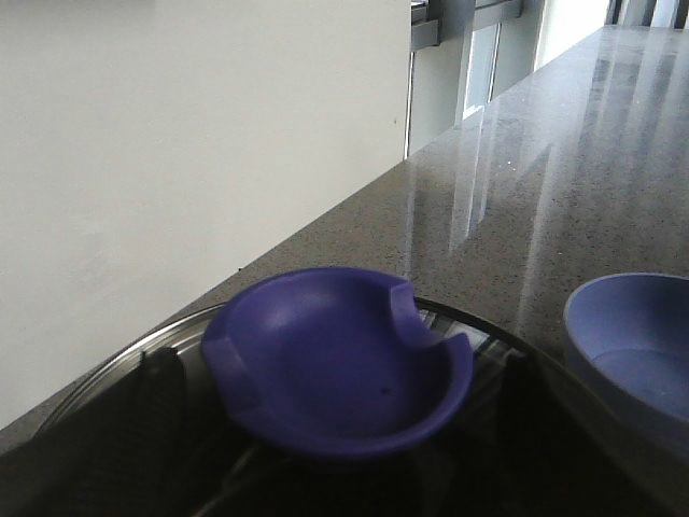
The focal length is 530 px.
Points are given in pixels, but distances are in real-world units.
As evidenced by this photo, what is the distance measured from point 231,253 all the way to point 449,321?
0.300 metres

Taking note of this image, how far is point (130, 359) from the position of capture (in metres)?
0.186

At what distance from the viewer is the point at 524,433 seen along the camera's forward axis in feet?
0.353

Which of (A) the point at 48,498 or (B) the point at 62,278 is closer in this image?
(A) the point at 48,498

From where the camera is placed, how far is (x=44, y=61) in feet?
0.989

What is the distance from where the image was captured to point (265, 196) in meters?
0.501

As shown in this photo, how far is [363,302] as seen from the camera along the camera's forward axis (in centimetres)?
14.7

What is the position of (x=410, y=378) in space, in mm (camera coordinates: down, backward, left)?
(34, -126, -16)

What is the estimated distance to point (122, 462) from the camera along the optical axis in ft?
0.250

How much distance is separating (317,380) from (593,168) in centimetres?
68.7

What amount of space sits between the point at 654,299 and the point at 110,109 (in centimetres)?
38.7

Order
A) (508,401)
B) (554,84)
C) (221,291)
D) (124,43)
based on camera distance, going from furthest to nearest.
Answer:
(554,84), (221,291), (124,43), (508,401)

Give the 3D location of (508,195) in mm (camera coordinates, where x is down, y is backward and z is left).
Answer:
(-50, -641, -197)

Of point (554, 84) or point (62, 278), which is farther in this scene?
point (554, 84)

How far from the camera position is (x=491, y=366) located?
0.689ft

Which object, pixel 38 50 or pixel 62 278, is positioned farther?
pixel 62 278

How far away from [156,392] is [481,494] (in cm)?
12.5

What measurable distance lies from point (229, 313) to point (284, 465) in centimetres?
7.3

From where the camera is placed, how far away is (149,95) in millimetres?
364

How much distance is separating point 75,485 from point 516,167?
0.714 metres

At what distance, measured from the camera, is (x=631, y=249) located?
53.0 cm

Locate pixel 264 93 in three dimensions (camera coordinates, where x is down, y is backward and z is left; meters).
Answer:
(-0.125, -0.461, 0.070)

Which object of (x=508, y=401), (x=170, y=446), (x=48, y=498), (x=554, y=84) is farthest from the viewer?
(x=554, y=84)
